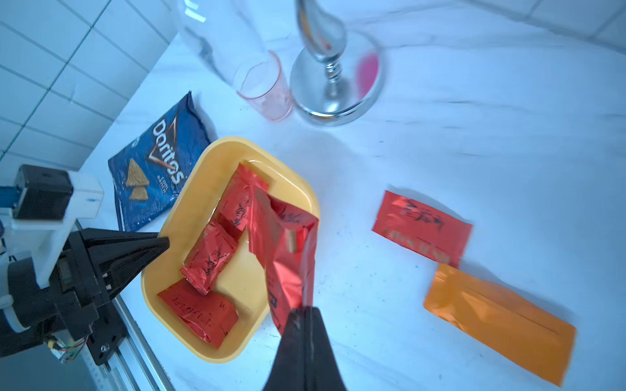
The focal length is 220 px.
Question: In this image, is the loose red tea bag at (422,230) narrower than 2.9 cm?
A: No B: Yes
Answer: A

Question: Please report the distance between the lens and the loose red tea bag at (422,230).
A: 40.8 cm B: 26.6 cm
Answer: B

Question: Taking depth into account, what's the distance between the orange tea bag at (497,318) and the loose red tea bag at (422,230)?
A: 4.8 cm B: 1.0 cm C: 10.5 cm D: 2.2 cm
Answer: C

